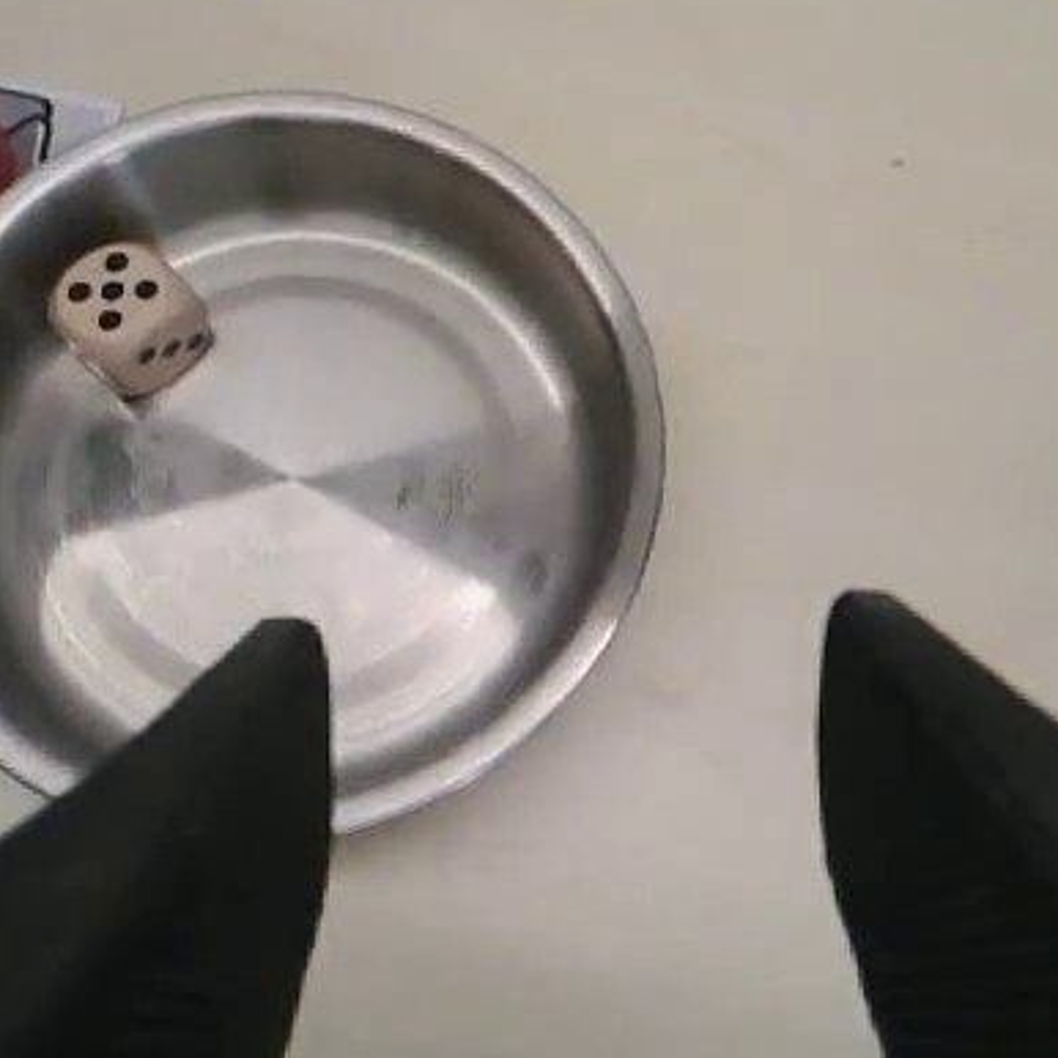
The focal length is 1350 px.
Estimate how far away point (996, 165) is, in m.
0.39
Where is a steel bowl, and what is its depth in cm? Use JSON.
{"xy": [552, 305], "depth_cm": 34.5}
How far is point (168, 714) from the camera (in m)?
0.10
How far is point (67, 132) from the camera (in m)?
0.38
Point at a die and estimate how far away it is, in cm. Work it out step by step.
Location: (130, 316)
Opposite edges: (75, 263), (185, 373)
Apparent span = √((185 − 75)² + (373 − 263)²) = 156 px
Physical span ≈ 3.9 cm
Depth = focal length × physical span / apparent span = 1350 × 3.9 / 156 = 33.8 cm
